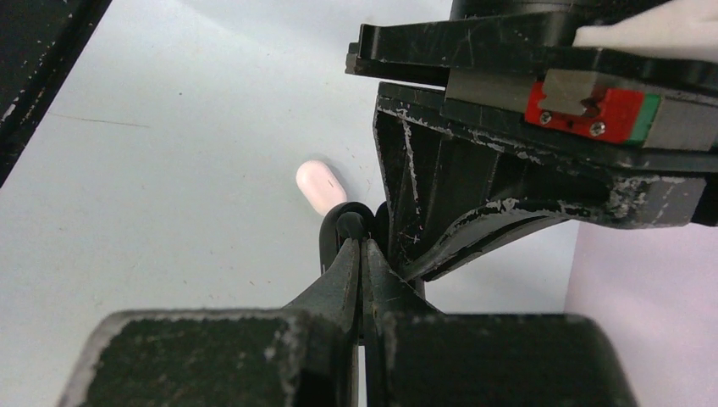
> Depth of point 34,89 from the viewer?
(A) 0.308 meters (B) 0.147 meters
A
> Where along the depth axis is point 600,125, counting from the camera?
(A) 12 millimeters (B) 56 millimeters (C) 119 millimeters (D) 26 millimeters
B
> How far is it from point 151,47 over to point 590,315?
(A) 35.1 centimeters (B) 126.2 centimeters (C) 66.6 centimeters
C
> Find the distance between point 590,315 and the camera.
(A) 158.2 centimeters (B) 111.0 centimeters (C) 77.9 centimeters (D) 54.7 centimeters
D
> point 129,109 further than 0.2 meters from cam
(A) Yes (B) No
A
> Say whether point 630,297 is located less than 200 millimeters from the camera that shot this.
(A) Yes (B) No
B
